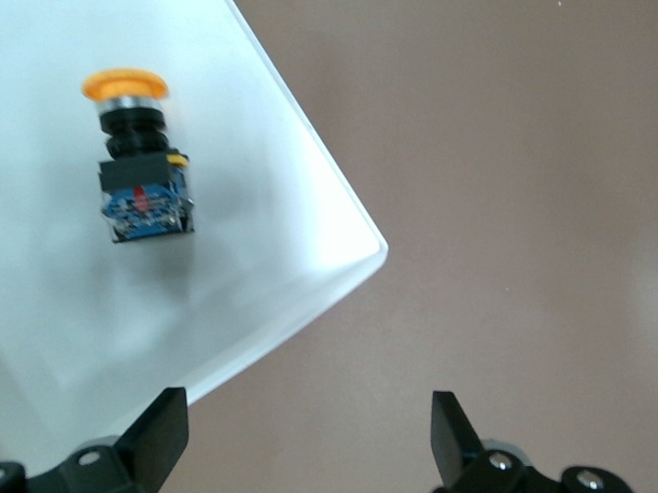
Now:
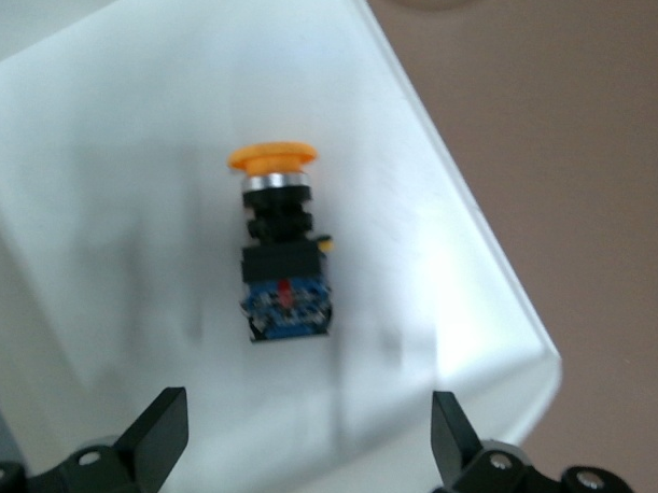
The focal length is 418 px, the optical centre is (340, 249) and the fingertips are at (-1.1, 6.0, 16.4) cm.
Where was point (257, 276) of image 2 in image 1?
[114, 185]
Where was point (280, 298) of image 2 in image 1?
[136, 203]
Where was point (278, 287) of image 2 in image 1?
[133, 194]
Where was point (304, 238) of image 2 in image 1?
[155, 152]
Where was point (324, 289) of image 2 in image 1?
[175, 193]
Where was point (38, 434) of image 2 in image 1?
out of view
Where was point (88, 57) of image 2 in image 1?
out of view
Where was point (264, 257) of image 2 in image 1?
[119, 169]
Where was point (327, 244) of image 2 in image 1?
[177, 158]
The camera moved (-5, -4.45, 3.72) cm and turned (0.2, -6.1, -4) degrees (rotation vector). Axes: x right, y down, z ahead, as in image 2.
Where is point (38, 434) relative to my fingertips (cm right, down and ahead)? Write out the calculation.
In image 1: out of view, so can't triangulate
Depth by eye ≈ 18.9 cm
Right of the camera ≈ -13.9 cm
Down from the camera ≈ 8.5 cm
From the fingertips = (right, down, depth) - fingertips = (-13.9, 8.5, 18.9) - (-1.1, 6.0, 16.4) = (-12.8, 2.5, 2.5) cm
Would the fingertips close on that exact spot? no
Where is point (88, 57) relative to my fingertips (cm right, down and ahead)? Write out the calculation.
In image 1: out of view, so can't triangulate
Depth by eye ≈ 21.3 cm
Right of the camera ≈ -13.0 cm
Down from the camera ≈ -9.9 cm
From the fingertips = (right, down, depth) - fingertips = (-13.0, -9.9, 21.3) - (-1.1, 6.0, 16.4) = (-11.9, -15.9, 4.9) cm
Would the fingertips close on that exact spot? no
